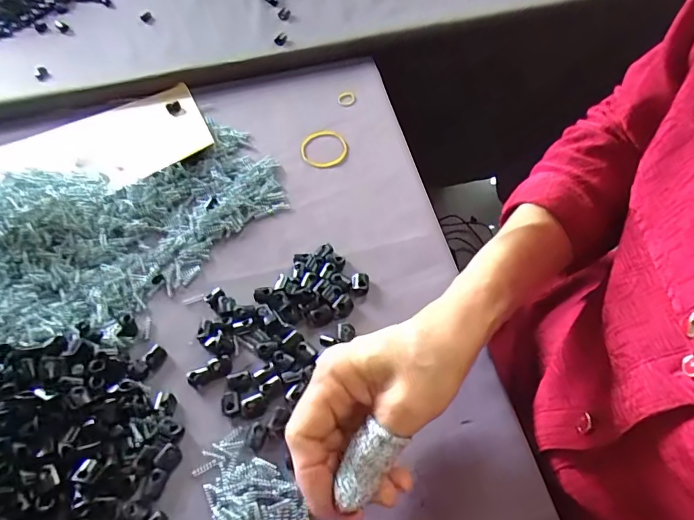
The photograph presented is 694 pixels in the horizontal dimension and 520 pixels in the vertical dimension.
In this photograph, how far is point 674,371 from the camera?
0.708 ft

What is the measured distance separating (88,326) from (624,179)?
385mm

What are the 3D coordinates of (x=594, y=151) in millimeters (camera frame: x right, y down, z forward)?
(167, -73, 297)

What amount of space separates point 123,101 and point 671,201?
0.543 meters

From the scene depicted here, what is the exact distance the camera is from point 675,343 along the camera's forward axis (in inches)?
8.76

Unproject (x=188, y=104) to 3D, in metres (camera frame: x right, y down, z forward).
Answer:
(-0.171, -0.169, 0.506)

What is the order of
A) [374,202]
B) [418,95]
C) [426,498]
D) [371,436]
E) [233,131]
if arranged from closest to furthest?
[371,436] → [426,498] → [374,202] → [233,131] → [418,95]

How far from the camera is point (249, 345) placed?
328 mm

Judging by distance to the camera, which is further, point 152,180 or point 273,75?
point 273,75

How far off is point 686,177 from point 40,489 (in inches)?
15.44

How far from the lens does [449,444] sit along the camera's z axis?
0.894 ft

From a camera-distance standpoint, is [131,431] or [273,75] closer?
[131,431]

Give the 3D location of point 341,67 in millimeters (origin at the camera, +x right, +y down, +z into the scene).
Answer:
(-5, -223, 529)

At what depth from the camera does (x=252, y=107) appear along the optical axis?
0.507 metres

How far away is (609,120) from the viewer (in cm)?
30.5

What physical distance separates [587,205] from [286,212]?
241mm

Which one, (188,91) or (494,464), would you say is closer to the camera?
(494,464)

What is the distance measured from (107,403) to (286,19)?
0.480m

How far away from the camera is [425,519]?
0.250 metres

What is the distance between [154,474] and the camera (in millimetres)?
282

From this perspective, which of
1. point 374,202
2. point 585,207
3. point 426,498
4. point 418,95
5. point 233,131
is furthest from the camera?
point 418,95

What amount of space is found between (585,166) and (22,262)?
423 millimetres

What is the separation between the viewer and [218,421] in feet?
0.987
